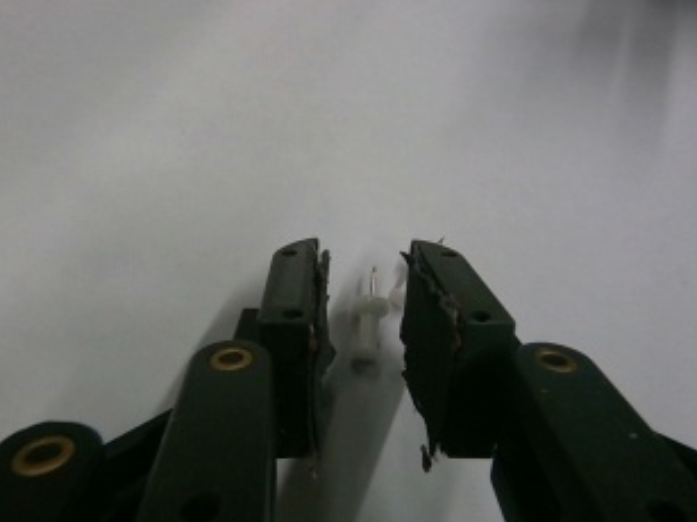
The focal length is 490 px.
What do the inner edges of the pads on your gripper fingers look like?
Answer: Ragged and torn
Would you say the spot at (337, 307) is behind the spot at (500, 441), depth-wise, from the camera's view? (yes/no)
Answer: yes
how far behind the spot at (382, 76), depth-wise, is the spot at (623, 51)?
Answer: That's about 0.041 m.
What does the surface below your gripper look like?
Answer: A plain, pale grey or white surface
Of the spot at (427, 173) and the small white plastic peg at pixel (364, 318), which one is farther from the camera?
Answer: The more distant is the spot at (427, 173).
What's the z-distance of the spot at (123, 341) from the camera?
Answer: About 0.103 m.
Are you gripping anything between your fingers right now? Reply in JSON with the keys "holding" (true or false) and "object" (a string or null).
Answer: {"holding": false, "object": null}
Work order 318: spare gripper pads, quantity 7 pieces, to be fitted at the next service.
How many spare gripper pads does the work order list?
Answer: 7 pieces
